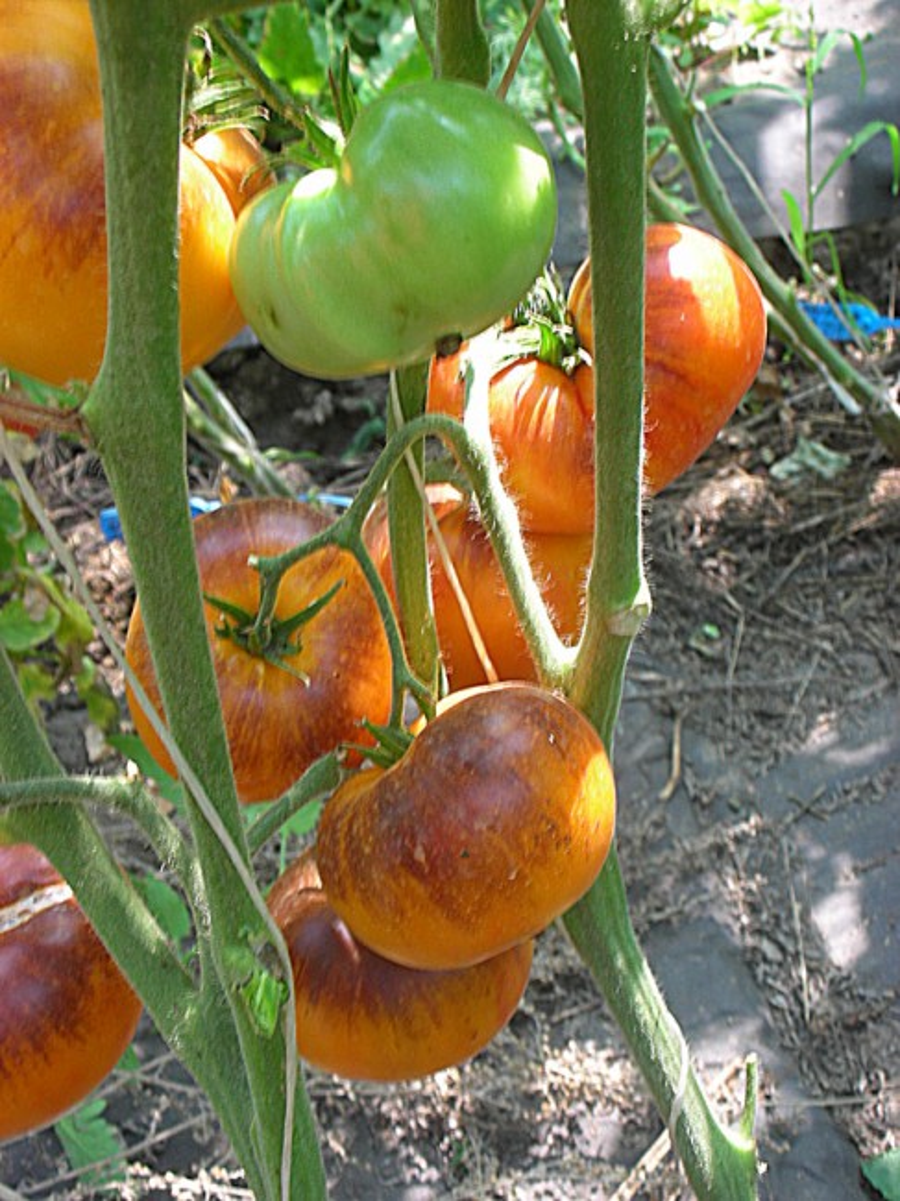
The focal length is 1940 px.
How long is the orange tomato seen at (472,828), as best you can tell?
3.6 inches

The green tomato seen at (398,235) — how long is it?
3.4 inches

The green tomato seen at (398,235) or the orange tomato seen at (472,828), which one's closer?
The green tomato

